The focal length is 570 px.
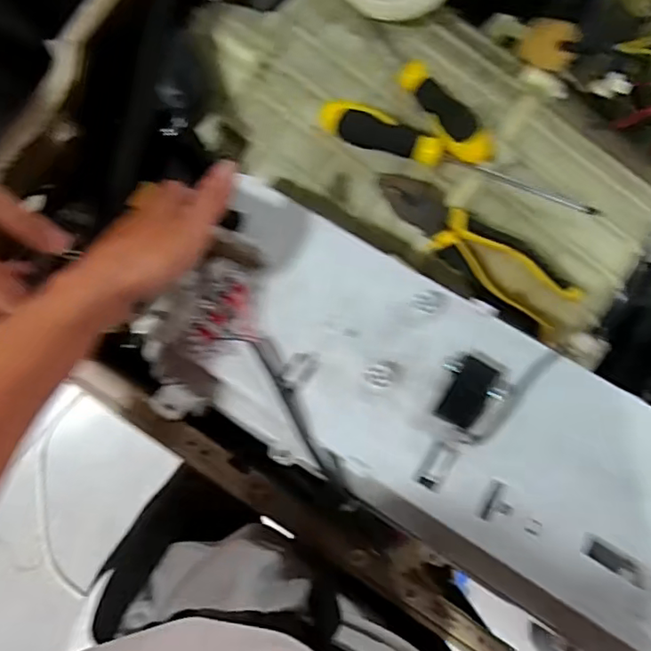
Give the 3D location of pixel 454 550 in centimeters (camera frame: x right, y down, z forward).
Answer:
(8.5, 14.9, 37.8)

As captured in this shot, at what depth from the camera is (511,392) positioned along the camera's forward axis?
390mm

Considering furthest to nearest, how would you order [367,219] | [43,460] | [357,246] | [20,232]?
[43,460]
[367,219]
[357,246]
[20,232]

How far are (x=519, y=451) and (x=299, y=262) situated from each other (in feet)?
0.671

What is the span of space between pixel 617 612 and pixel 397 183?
13.27 inches

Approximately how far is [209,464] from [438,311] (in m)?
0.203

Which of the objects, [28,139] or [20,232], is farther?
[28,139]

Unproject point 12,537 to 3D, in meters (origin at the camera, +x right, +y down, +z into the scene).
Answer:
(-0.651, 0.441, 1.188)

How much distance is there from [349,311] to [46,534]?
42.48 inches

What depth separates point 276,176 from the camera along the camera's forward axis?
503mm

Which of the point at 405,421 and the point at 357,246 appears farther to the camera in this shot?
the point at 357,246

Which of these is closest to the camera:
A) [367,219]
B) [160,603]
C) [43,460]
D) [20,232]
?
[20,232]

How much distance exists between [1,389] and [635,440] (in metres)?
0.381

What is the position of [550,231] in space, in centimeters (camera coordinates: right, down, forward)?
(19.2, -8.0, 48.7)

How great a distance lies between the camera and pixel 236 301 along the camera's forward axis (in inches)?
16.31

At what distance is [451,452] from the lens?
382 millimetres

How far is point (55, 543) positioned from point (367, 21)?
1174 millimetres

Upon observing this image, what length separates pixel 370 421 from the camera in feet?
1.274

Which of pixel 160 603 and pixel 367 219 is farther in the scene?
pixel 367 219

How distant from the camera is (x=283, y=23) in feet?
1.640

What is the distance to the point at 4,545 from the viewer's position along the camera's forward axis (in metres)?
1.198

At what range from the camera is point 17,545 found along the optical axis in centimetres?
118.8

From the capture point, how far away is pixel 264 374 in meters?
0.400
